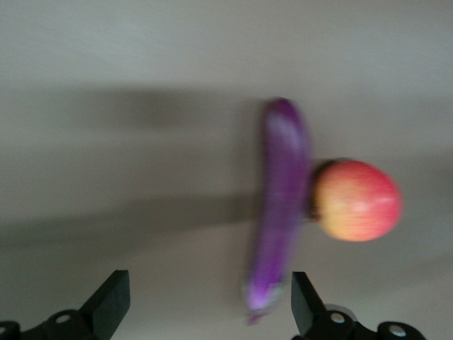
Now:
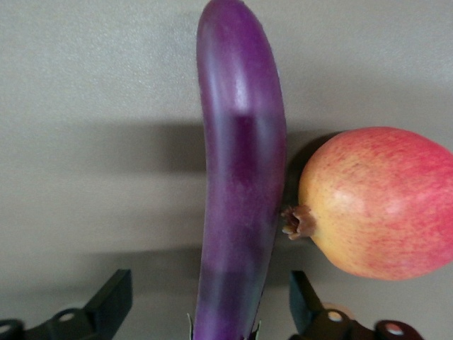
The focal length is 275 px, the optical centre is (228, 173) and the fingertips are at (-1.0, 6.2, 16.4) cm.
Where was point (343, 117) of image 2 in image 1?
[333, 153]
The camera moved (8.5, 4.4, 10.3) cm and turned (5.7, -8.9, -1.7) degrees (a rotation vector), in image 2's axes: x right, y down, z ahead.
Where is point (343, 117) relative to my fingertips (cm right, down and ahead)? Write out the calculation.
Same point in image 1: (333, 153)
Lens distortion: small
Corrected for the turn = (333, 153) rotated by (-5.7, 8.9, 1.7) degrees = (385, 184)
Shift in y = 184 − 117 = 67 px
Pixels from centre = 184 − 173 = 11 px
Depth = (focal length × move down − pixels from centre × move ahead) / shift = (275 × 4.4 − 11 × 10.3) / 67 = (1210 − 113.3) / 67 = 1096.7 / 67 = 16.4 cm
Right of the camera = (x − centre x) × depth / focal length = (343 − 228) × 16.4 / 275 = 6.9 cm
Down from the camera = (y − centre y) × depth / focal length = (117 − 173) × 16.4 / 275 = -3.3 cm
Offset = (right, down, depth) − fingertips = (6.9, -3.3, 16.4) − (-1.0, 6.2, 16.4) = (7.9, -9.5, 0.0) cm
Would the fingertips close on that exact spot? no
